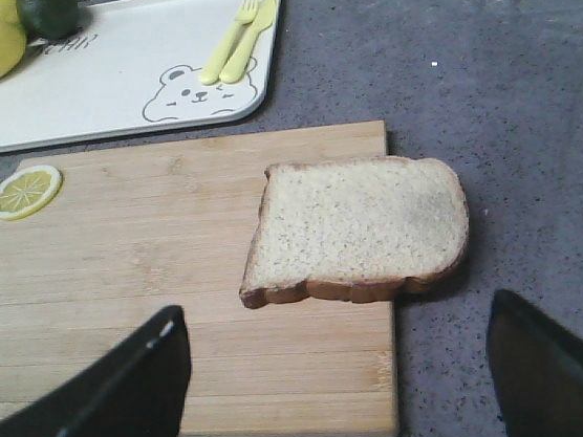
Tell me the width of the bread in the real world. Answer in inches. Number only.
5.3
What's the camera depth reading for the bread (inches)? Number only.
12.7
